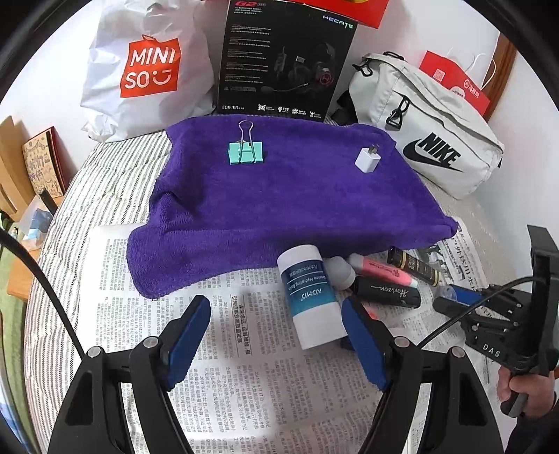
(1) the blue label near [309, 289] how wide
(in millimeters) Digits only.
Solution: 31
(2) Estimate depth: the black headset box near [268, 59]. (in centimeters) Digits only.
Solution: 25.5
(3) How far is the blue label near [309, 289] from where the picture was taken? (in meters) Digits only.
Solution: 0.147
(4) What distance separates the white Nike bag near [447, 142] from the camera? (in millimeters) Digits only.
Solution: 274
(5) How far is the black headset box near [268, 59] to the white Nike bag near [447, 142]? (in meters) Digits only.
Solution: 0.352
